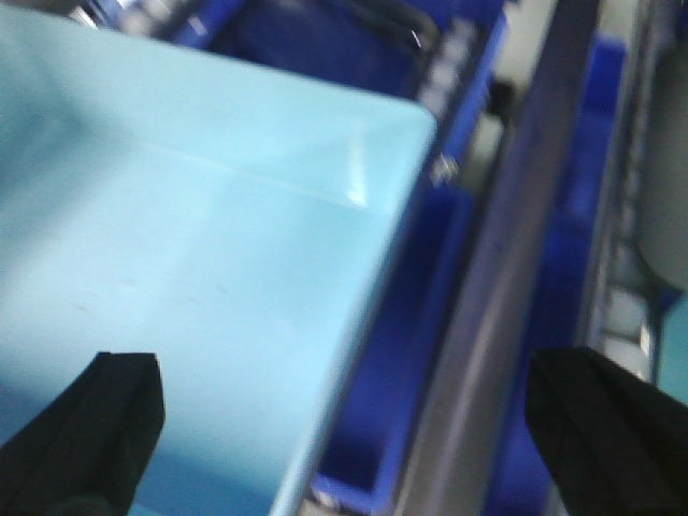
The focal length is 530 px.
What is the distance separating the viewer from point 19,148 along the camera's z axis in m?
0.387

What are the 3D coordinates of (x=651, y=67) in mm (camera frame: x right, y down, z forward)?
(254, -143, 442)

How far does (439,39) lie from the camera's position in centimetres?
49.6

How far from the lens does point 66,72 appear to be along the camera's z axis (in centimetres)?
35.5

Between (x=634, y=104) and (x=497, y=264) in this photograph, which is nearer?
(x=497, y=264)

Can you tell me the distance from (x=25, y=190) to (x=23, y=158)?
0.099 feet

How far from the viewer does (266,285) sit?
328 millimetres

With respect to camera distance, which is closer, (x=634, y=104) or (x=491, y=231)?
(x=491, y=231)

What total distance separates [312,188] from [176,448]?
0.179 metres

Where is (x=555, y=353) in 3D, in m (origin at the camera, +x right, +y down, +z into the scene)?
(0.041, 0.022, 0.104)

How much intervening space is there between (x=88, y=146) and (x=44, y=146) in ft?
0.104

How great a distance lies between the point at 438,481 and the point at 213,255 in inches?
7.32

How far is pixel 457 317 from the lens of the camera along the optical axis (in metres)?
0.313

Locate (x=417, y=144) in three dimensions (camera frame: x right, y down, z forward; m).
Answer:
(0.041, -0.054, 0.297)

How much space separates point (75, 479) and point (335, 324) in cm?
24.3

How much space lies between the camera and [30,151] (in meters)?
0.388

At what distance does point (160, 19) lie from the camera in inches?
18.78

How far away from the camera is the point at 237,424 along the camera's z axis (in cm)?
28.7

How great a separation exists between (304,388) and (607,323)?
192 millimetres

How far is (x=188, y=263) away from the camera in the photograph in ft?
1.104

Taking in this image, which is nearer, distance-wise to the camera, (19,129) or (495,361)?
(495,361)
